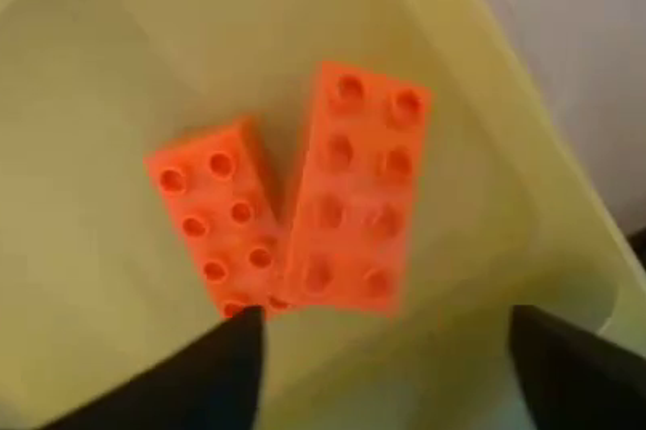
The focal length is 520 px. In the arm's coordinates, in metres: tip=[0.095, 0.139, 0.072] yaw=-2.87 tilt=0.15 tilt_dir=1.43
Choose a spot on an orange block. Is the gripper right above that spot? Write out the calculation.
Orange block: at (355, 186)
Where the gripper would land: (385, 225)
Error right in the image ≈ -0.009 m
Error up in the image ≈ 0.012 m
Image right, in the arm's axes = (cos(yaw), sin(yaw)) = (cos(-2.87), sin(-2.87)) = (-0.963, -0.268)
Image up, in the arm's axes = (-sin(yaw), cos(yaw)) = (0.268, -0.963)
Move = error right × image right + error up × image up = -0.009 × (-0.963, -0.268) + 0.012 × (0.268, -0.963) = (0.012, -0.009) m
Target = tip + move = (0.095, 0.139) + (0.012, -0.009) = (0.107, 0.130) m
Length of the move = √(0.012² + (-0.009)²) = 0.015 m
Lined up (within 0.02 m)? 0.015 < 0.02, so yes
